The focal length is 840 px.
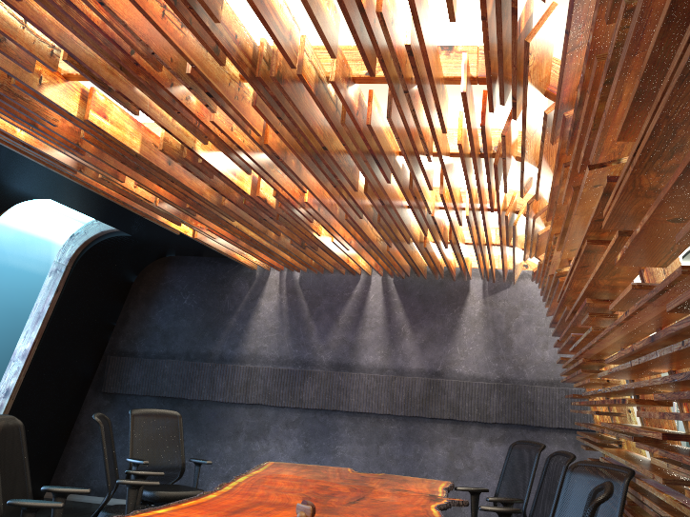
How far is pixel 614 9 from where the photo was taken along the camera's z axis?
2.37 m

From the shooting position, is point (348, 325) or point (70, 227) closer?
point (348, 325)

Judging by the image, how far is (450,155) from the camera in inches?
220

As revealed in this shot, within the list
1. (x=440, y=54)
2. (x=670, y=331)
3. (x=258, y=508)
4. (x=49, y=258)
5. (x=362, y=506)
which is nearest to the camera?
(x=670, y=331)

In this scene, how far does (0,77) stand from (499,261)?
7021mm

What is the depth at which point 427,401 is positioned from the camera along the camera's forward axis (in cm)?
1018

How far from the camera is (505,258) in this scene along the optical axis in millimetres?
8877

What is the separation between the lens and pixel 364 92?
5.87m

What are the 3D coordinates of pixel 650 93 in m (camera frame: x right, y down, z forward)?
(0.85, -0.46, 2.26)

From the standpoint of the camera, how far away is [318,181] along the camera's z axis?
5.84 metres

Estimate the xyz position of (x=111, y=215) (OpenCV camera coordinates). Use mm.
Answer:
(-2331, -437, 8471)

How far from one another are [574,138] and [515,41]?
28.6 inches

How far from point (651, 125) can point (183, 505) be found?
3.76m

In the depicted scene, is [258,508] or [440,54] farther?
[258,508]

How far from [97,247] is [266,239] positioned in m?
2.46

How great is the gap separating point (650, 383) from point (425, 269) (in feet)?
22.4

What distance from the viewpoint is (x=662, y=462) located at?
138 inches

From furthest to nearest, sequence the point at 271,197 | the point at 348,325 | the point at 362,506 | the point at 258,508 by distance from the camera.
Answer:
1. the point at 348,325
2. the point at 271,197
3. the point at 362,506
4. the point at 258,508

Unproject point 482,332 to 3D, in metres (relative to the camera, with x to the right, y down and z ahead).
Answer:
(1.66, 0.88, 10.20)

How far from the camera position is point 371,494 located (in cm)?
624

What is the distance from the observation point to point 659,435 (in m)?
3.37

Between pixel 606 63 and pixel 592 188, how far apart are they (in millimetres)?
1339
